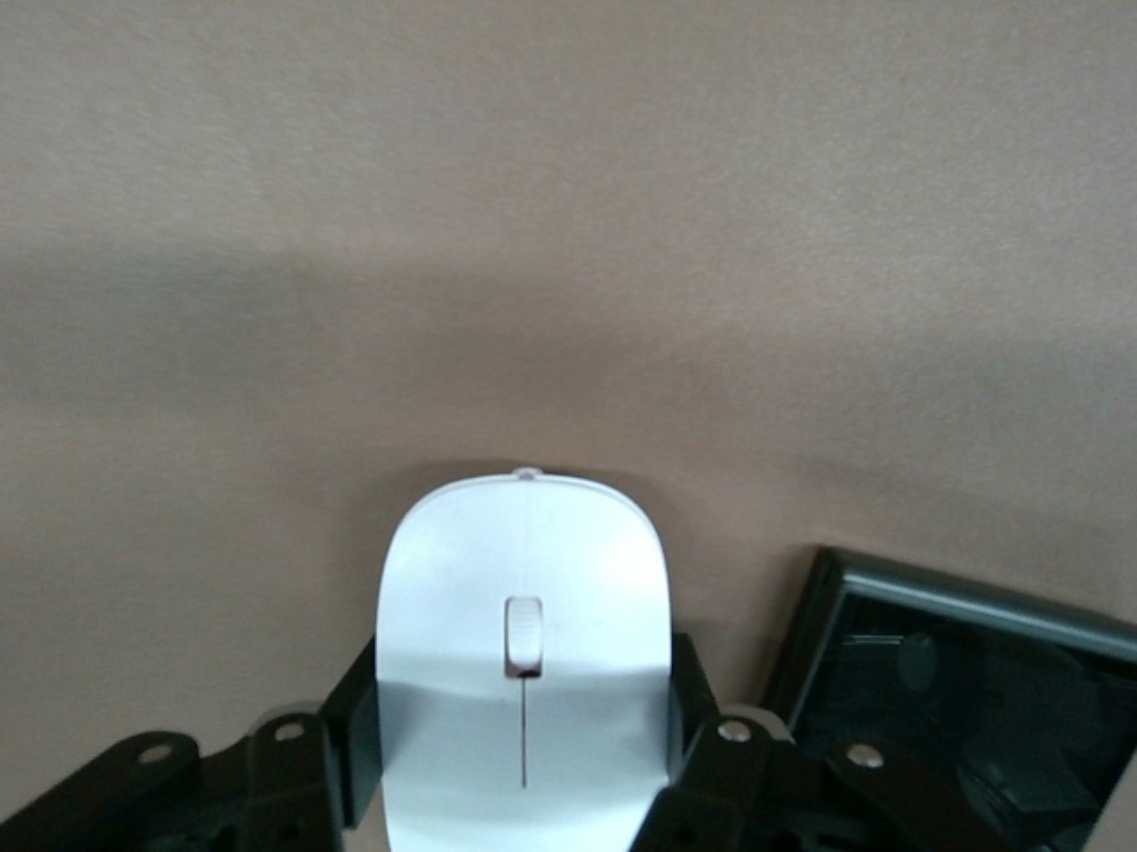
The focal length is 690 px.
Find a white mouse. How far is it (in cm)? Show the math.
Position in the image: (523, 631)
Endpoints: (377, 660), (668, 660)
Span in pixels = 668 − 377 = 291 px
Actual span ≈ 5.6 cm
Distance = focal length × actual span ÷ span in pixels = 690 × 5.6 ÷ 291 = 13.3 cm
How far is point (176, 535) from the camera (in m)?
0.150
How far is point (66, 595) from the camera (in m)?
0.154
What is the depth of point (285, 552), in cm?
15.1
